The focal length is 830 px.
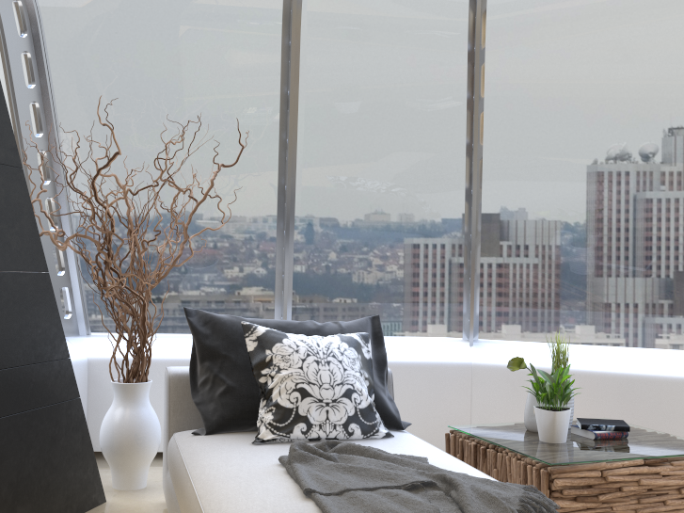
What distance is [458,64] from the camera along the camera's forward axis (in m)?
5.31

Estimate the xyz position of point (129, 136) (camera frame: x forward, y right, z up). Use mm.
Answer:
(5261, -1351, 759)

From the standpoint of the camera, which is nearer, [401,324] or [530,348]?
[530,348]

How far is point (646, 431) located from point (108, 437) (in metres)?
2.73

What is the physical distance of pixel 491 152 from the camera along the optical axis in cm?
542

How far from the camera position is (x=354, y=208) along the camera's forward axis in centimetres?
551

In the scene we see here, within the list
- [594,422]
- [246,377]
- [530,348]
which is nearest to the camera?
[246,377]

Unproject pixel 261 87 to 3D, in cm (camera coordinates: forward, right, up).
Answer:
(524, -51, 107)

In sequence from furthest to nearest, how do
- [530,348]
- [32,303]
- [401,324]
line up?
[401,324] → [530,348] → [32,303]

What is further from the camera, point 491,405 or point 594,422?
point 491,405

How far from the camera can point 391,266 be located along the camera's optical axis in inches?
222

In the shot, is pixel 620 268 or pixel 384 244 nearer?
pixel 620 268

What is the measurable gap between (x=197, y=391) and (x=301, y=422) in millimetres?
635

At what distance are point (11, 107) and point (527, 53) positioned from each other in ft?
10.2

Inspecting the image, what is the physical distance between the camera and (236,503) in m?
2.63

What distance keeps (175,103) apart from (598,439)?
10.4 feet

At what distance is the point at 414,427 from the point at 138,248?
6.77 feet

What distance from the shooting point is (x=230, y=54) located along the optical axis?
517 centimetres

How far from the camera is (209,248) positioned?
5500 mm

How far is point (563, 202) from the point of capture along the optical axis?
5302 millimetres

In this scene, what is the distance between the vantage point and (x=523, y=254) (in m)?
5.50

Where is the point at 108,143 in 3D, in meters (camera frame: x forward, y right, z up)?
(5.26, -1.48, 0.72)

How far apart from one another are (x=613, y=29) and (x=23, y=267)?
3.53 metres
